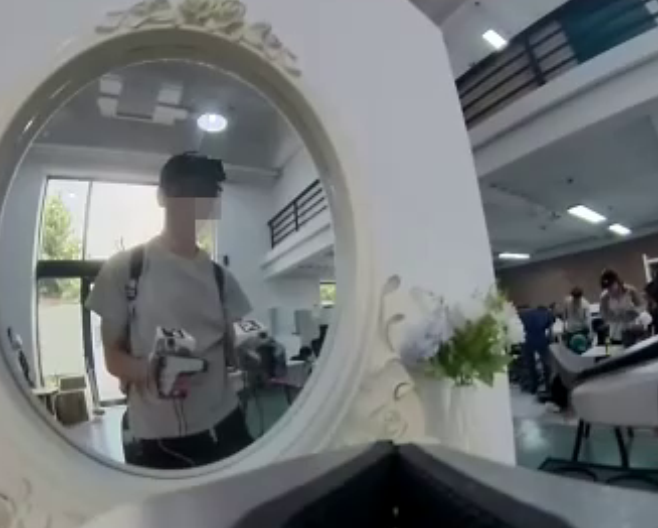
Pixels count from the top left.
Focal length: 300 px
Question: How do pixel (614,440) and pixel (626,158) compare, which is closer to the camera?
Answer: pixel (614,440)

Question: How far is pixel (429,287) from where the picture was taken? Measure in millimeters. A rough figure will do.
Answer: 535

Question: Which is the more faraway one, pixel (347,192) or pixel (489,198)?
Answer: pixel (489,198)

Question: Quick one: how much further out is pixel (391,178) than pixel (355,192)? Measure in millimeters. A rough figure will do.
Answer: 73

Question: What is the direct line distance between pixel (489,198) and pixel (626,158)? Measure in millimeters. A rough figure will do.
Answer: 1701

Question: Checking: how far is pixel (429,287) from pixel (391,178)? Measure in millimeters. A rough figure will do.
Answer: 213

